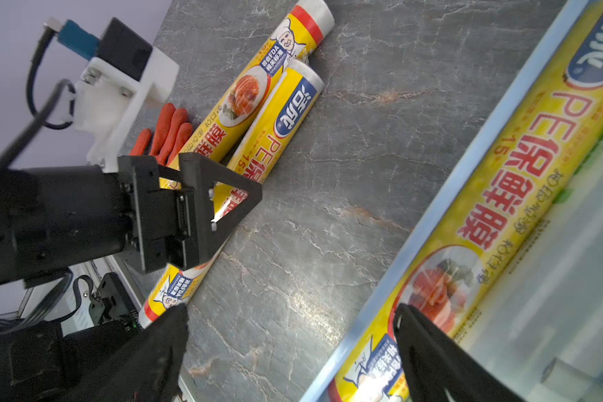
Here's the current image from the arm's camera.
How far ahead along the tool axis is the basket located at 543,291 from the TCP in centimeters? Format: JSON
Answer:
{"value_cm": 2.0}
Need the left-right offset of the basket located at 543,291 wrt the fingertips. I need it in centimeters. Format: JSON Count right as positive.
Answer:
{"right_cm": 12.6}
